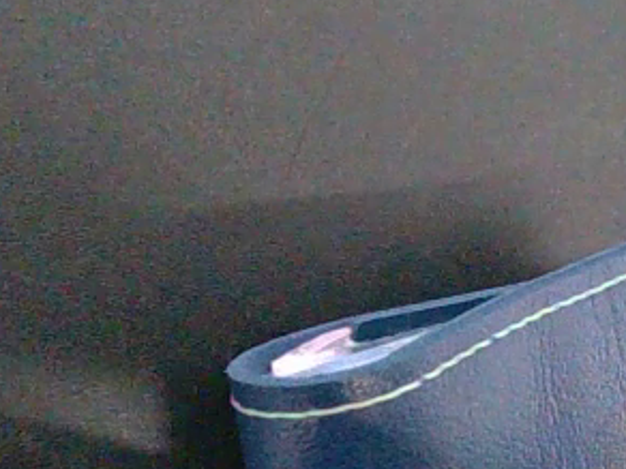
Operator: So how far away from us is the navy card holder near (534, 395) in this picture?
Robot: From where the picture was taken, the navy card holder near (534, 395) is about 0.089 meters away.
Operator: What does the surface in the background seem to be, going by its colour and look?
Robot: a plain dark grey-brown surface
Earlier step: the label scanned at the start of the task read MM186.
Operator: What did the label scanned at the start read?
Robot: MM186
Operator: Give me the depth of pixel (567, 440).
Robot: The depth of pixel (567, 440) is 0.094 meters.
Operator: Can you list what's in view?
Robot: a stitched blue holder with something pale inside, dark surface
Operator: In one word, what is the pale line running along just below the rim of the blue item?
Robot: stitching
